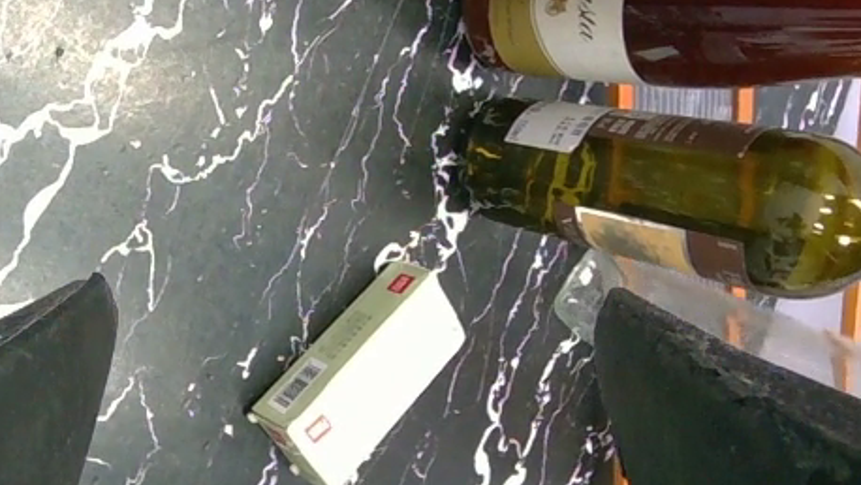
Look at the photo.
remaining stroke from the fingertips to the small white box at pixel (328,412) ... 9 centimeters
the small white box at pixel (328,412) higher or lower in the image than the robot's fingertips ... lower
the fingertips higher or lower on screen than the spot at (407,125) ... lower
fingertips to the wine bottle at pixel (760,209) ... 25 centimeters
